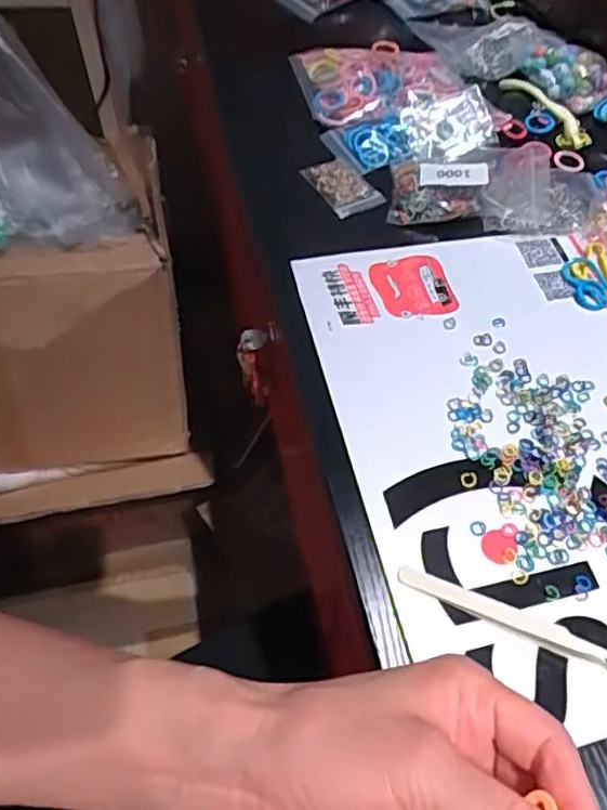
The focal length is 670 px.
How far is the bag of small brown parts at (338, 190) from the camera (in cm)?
52.2
